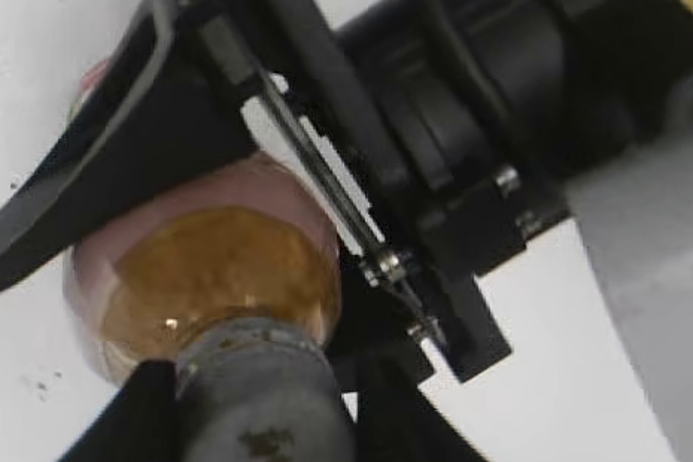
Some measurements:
How far must the fingertips go to be at the grey-white cap @ (261, 447) (cm)?
Answer:
1.4
